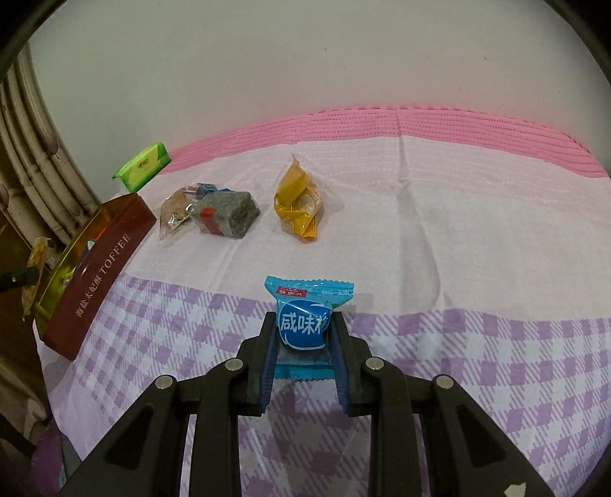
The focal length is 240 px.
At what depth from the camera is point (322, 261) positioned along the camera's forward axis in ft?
0.53

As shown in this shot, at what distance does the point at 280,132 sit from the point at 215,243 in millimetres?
263

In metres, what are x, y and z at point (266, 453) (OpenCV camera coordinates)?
(-0.019, 0.098, 0.090)

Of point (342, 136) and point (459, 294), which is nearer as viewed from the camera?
point (459, 294)

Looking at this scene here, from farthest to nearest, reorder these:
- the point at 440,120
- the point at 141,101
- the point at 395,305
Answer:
the point at 141,101 → the point at 440,120 → the point at 395,305

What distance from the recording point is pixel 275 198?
0.589 ft

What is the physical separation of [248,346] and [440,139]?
31.9 cm

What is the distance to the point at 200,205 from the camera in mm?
210

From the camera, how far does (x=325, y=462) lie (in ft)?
0.27

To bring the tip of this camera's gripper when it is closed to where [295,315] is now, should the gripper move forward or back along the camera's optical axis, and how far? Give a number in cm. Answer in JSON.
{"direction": "back", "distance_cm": 2.7}

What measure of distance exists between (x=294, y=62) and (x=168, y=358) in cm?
47.7

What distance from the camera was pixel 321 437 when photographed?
91 mm

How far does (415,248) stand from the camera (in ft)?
0.49

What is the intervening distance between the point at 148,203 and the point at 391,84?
47.9 cm

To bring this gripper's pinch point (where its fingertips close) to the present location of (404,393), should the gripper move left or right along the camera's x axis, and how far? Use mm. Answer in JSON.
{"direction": "right", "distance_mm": 27}

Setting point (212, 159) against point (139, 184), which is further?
point (139, 184)

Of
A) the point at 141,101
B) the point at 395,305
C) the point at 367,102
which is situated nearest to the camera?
the point at 395,305

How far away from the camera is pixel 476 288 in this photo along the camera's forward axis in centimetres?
11.6

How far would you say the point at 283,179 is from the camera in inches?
7.36

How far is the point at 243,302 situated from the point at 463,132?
35.9 cm

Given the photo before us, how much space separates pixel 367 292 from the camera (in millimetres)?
138

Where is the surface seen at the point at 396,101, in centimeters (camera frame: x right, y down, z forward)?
(17.0, -29.1, 33.8)

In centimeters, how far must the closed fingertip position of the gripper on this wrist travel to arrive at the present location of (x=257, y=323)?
3.3

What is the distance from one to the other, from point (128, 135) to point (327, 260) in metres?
0.76

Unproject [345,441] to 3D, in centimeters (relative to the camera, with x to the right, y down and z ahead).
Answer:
(1.9, 8.6, 8.7)

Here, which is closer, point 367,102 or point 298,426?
point 298,426

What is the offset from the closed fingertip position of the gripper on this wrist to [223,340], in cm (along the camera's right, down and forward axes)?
(-5.3, 1.5, 1.0)
